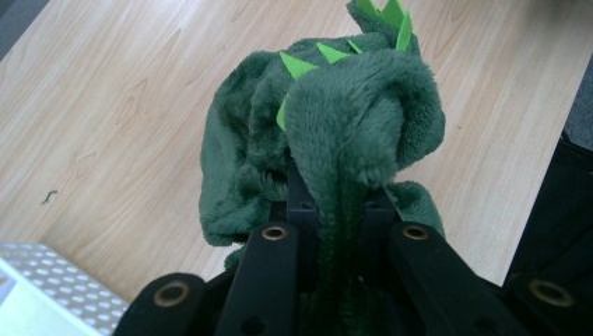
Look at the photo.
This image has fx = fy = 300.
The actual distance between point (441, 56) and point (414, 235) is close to 293mm.
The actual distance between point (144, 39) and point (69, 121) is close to 126mm.
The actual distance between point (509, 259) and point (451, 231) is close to 52mm.
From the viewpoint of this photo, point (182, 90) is 331mm away.
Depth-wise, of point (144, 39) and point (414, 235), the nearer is point (414, 235).
